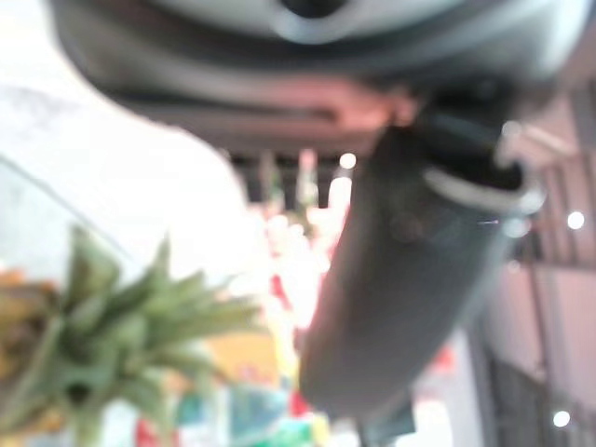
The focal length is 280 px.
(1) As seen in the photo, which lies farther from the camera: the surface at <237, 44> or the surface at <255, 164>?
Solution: the surface at <255, 164>
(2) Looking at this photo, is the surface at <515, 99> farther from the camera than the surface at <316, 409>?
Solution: no
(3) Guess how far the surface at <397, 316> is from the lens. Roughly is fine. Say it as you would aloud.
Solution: six centimetres
